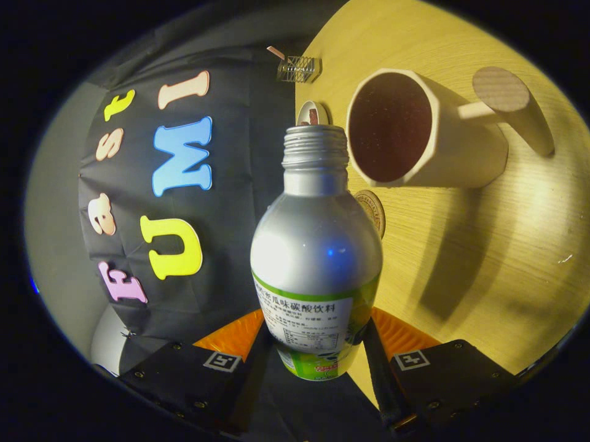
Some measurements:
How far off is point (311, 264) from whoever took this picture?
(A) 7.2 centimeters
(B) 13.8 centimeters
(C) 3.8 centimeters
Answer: A
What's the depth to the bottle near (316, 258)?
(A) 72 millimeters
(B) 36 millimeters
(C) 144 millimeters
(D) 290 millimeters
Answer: A
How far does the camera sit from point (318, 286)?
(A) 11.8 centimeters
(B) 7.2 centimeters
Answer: B
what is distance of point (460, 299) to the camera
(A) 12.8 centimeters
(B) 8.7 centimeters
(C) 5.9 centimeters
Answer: A
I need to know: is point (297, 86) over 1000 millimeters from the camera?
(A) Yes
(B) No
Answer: B
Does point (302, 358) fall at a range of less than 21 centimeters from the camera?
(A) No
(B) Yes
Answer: B
